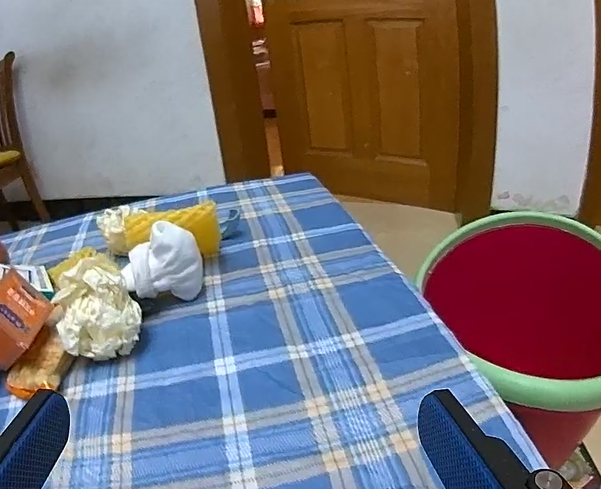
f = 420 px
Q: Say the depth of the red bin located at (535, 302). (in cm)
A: 44.8 cm
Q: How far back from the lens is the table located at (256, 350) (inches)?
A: 10.5 in
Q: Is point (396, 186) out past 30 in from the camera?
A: yes
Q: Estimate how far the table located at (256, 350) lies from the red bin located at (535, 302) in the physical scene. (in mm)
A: 365 mm
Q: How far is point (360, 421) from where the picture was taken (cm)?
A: 21.3 cm
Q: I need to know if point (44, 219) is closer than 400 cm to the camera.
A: yes
